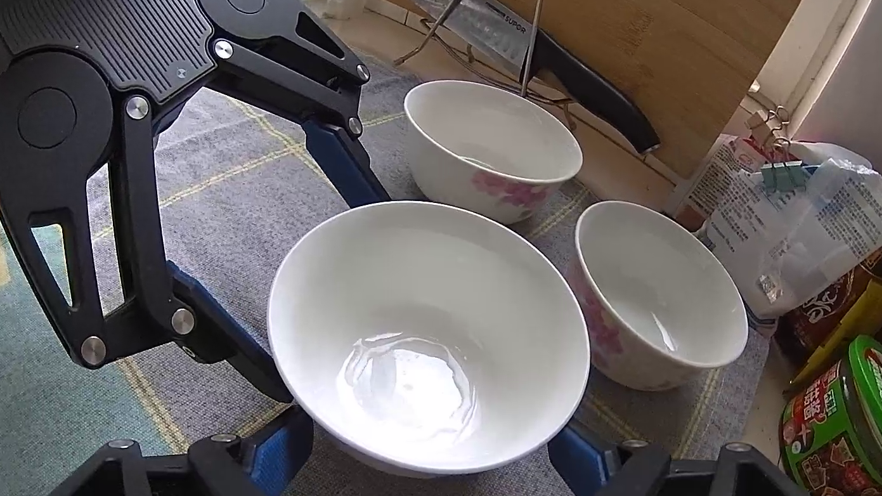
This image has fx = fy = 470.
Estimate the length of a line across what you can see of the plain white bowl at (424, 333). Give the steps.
Actual size ≈ 10.0 cm
Opposite edges: (269, 337), (587, 337)
Size in pixels = 587 - 269 = 318 px
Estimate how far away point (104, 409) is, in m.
0.162
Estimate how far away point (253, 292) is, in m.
0.218
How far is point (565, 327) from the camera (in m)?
0.154
